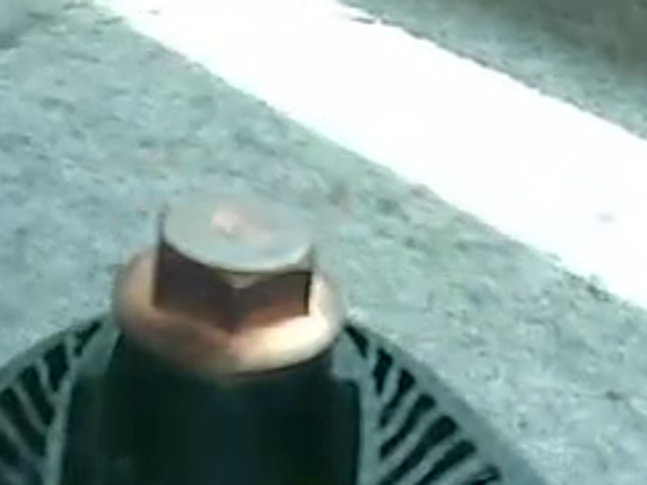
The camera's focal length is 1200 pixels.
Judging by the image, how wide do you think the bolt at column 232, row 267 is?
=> approximately 1.4 centimetres
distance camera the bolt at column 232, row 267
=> approximately 10.3 centimetres
